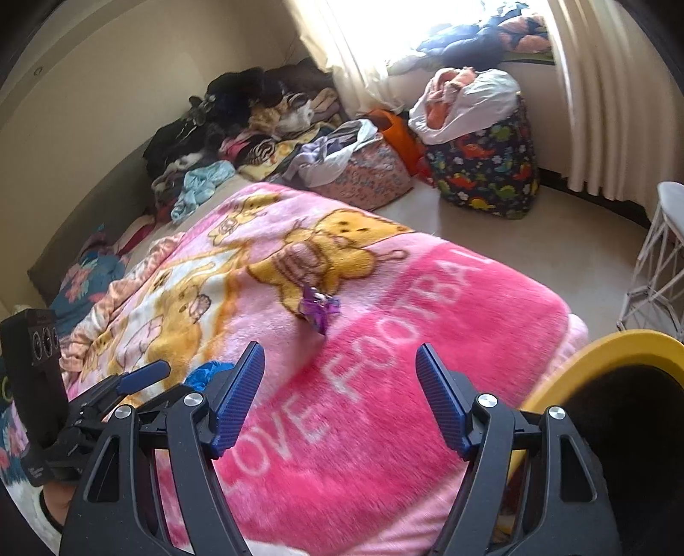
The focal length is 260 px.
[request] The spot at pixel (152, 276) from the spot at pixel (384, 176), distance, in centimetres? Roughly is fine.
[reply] approx 114 cm
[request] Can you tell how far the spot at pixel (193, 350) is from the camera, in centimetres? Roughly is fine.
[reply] Roughly 29 cm from the viewpoint.
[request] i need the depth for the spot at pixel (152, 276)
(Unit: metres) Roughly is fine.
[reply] It's 0.65 m away.
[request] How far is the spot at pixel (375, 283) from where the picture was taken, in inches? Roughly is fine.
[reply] It's 11 in away.
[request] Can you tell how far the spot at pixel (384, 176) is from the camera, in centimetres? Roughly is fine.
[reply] Its depth is about 127 cm.
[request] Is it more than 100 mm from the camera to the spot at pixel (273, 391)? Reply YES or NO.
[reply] YES
